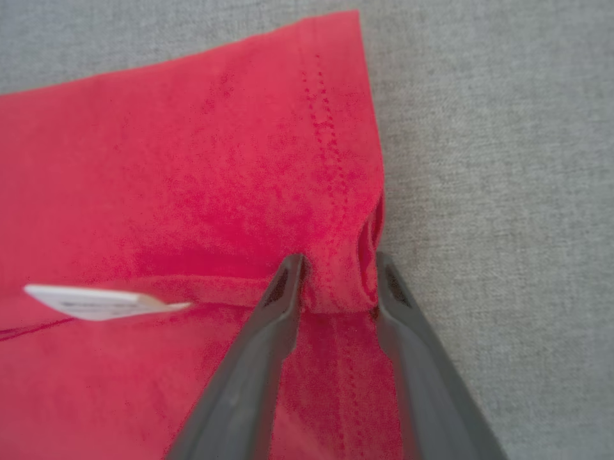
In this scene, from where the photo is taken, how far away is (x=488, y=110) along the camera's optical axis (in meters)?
0.091

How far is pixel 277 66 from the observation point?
10.7cm

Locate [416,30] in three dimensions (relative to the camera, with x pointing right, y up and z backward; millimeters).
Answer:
(35, 64, -99)

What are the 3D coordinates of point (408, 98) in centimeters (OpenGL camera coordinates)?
(3.2, 4.2, -9.7)

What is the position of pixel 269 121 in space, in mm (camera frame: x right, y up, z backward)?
(-12, 36, -108)

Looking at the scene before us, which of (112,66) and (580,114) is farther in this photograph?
(112,66)

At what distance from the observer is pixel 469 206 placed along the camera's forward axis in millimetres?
90

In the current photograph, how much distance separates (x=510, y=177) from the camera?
88mm

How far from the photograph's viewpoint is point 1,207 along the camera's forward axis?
125mm

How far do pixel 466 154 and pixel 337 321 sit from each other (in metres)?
0.067

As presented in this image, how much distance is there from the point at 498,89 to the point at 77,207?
0.148 m

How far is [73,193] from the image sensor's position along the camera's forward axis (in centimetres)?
12.1

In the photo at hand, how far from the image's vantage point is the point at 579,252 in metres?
0.082

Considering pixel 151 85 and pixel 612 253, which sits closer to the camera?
pixel 612 253

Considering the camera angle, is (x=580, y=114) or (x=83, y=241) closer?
(x=580, y=114)

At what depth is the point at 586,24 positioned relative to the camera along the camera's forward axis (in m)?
0.087

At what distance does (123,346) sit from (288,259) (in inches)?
2.74

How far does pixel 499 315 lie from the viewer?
86 millimetres

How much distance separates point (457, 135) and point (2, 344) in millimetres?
180

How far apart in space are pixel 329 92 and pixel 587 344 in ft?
0.367

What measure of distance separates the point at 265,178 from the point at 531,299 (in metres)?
0.092
